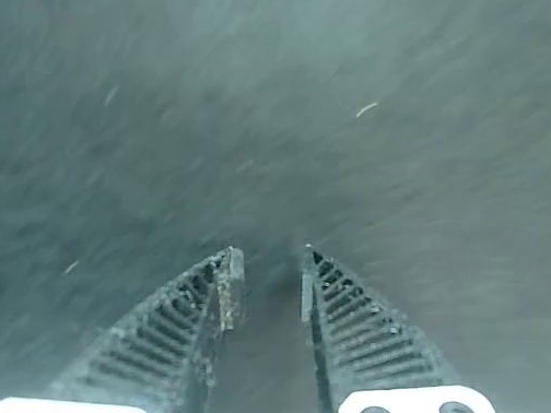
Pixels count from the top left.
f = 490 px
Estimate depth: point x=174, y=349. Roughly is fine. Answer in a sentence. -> The camera is separated from point x=174, y=349 by 9 cm.
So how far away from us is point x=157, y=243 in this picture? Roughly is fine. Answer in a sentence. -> Looking through the camera, point x=157, y=243 is about 12 cm away.
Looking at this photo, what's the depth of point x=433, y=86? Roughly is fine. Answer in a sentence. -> The scene depth at point x=433, y=86 is 14 cm.
